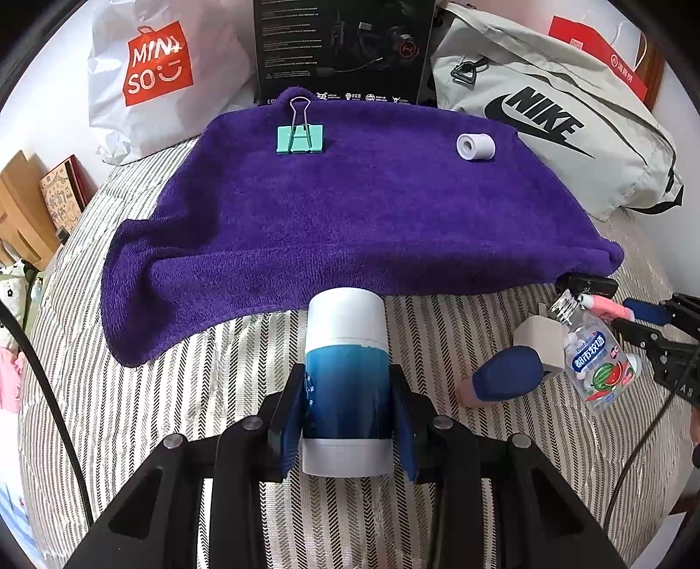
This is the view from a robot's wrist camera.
Planning a pinch grasp on the blue-and-white canister: how wide is it, in centimetres? Number only.
3.2
Which is the more distant of the purple towel and the blue-and-white canister?
purple towel
Can you tell how far the binder clip seen at [305, 137] is from the camera, in centimetres? Number only.
20.4
Please determine how far apart the blue-and-white canister seen at [346, 441] and the purple towel seen at [249, 230] are. (Unit: centimetres) Number only.
14.1
